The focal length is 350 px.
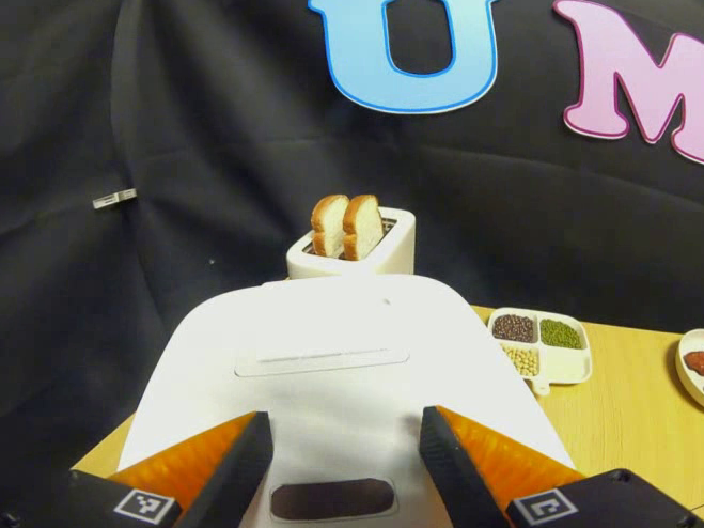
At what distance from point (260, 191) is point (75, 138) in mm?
464

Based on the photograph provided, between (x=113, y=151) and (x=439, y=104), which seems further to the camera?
(x=113, y=151)

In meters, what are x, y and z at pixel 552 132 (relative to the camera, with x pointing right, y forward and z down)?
(0.315, 0.432, -0.238)

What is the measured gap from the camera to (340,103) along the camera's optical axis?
1.739ft

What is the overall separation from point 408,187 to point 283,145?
24.6 centimetres

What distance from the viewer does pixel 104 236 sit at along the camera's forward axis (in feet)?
2.076

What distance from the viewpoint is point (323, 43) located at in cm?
48.2

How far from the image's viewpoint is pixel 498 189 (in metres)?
0.508

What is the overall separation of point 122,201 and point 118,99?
0.283 metres

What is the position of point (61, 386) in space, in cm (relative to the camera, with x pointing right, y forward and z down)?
(-68.4, 53.3, 31.6)

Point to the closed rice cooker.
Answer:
(342, 390)

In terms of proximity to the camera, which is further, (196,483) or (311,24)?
(311,24)

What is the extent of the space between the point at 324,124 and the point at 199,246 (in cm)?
42.8

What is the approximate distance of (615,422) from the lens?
0.922 feet

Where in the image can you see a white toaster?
[392,254]

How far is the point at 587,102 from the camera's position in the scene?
383mm

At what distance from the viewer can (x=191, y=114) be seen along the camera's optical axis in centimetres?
60.5

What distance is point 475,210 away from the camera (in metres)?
0.536

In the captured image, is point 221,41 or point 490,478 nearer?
point 490,478
